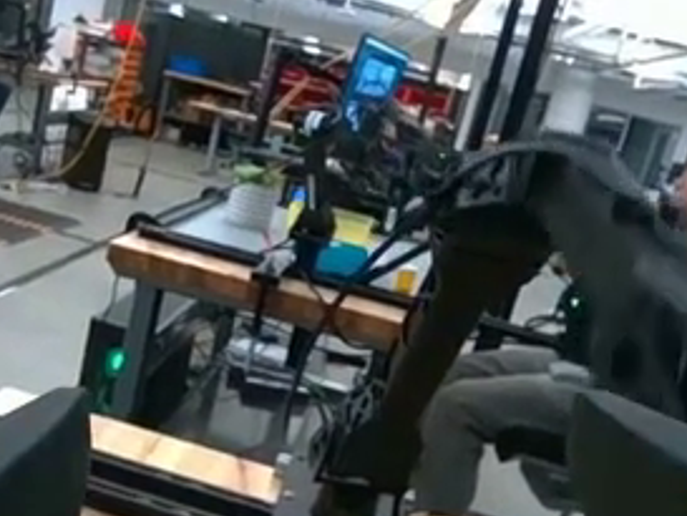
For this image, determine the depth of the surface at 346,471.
69.2 centimetres
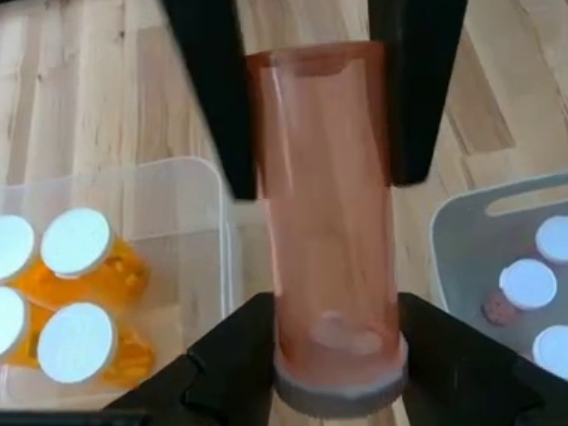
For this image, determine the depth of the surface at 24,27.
50.7 centimetres
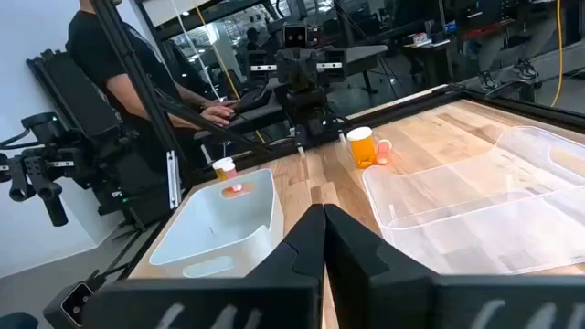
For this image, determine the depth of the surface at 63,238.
253.1 centimetres
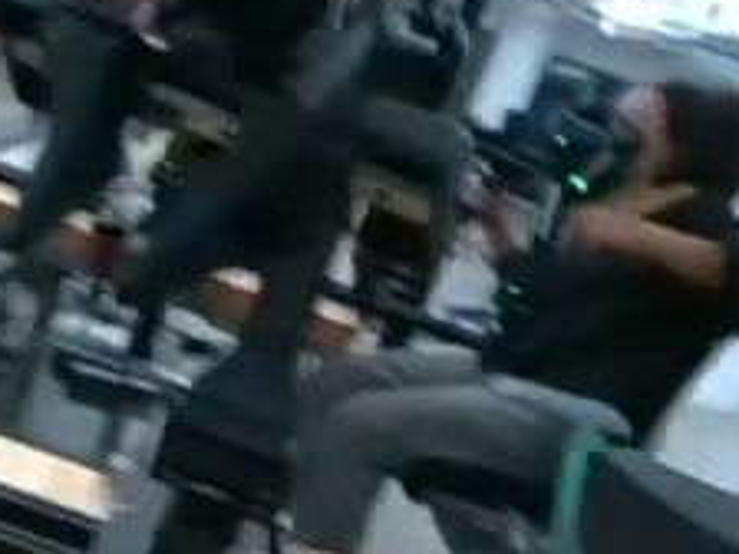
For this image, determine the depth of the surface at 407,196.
40.5 centimetres
